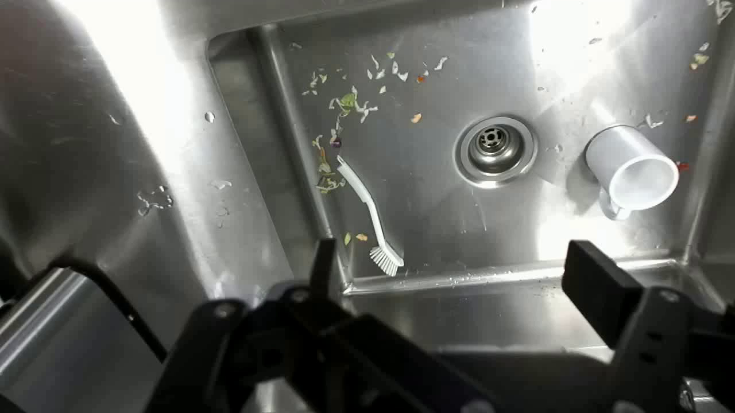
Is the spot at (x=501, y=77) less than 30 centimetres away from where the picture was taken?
no
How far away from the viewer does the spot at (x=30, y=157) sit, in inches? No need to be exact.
21
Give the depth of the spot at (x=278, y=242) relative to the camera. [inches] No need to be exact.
23
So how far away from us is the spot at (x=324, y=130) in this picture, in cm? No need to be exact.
65
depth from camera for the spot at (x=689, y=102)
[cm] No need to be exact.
59
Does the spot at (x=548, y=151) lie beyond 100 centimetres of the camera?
no
